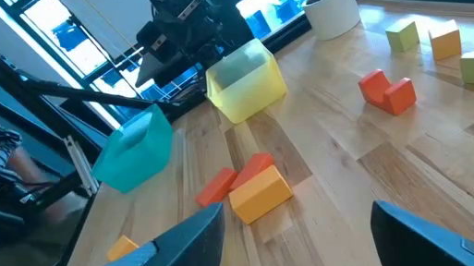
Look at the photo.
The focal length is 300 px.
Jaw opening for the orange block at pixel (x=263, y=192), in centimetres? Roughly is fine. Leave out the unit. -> 4
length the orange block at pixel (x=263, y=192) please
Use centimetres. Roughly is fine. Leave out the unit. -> 6
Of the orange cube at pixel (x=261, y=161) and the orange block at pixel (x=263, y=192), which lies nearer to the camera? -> orange block
